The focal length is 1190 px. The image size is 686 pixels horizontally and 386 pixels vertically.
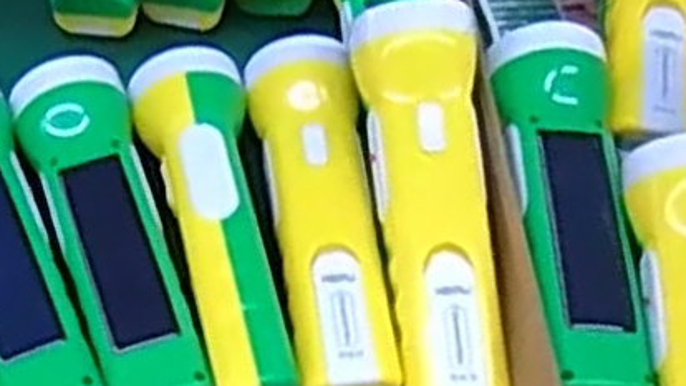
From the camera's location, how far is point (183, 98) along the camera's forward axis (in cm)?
52.1

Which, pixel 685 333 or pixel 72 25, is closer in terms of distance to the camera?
pixel 685 333

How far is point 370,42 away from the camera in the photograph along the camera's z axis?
51.5cm

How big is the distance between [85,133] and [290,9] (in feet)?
0.508

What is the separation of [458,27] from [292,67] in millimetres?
79

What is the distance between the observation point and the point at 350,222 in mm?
509

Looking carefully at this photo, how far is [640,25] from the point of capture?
1.821 ft

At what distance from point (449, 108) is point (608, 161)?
2.78 inches

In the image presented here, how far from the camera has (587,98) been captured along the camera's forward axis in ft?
1.772

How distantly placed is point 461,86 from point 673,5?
112 mm

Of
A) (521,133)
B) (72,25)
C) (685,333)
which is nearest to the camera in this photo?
(685,333)

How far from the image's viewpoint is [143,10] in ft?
2.007

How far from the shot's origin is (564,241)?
0.493m

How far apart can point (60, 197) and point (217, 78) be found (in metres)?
0.088

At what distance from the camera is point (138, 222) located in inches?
19.45

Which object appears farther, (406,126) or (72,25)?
(72,25)

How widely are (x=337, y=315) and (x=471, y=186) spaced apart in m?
0.076

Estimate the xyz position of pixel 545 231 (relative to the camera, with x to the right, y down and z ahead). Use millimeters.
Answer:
(80, 15, 490)

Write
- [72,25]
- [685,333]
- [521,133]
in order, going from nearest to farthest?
[685,333]
[521,133]
[72,25]

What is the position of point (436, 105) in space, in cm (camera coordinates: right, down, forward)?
(3.8, -3.6, 50.3)

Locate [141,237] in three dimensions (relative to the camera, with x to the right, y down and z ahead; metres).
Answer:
(-0.084, 0.019, 0.490)

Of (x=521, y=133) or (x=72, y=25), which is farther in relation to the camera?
(x=72, y=25)

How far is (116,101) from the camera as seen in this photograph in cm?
53.4
